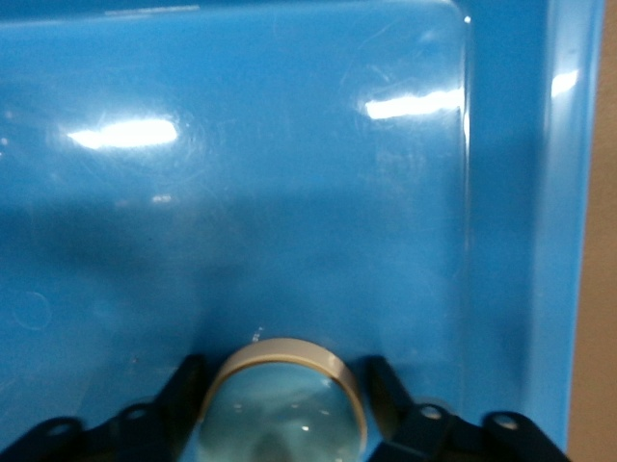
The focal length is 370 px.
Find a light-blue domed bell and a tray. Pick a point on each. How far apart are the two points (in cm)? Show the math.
Light-blue domed bell: at (282, 409), depth: about 12.3 cm
Tray: at (289, 144), depth: about 13.4 cm
Gap across the image: about 9.0 cm
Depth gap = 13.4 - 12.3 = 1.1 cm
Total distance = sqrt(gap across the image^2 + depth gap^2) = sqrt(9.0^2 + 1.1^2) = 9.1 cm
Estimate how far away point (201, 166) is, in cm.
13.6
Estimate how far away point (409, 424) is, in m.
0.102
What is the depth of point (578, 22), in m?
0.097
